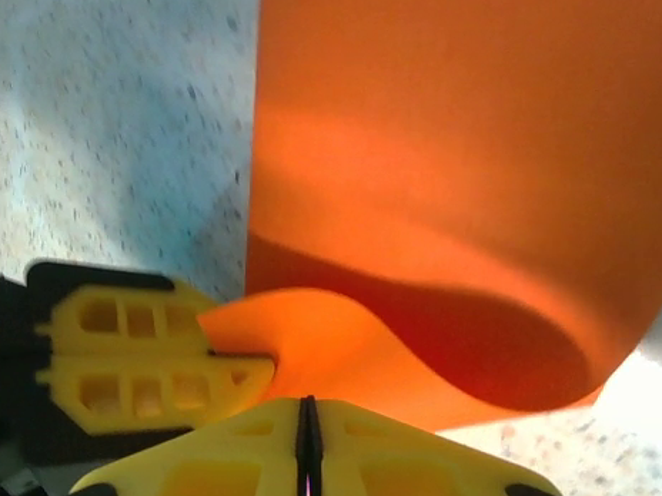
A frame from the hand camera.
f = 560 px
The photo places the spot at pixel <204, 42> at a depth of 15.5 centimetres.
A straight line from the spot at pixel <180, 482> to the spot at pixel <196, 42> would be 12.7 centimetres long.
The estimated distance from the spot at pixel <90, 443> to the spot at pixel <214, 251> is 7.1 centimetres.
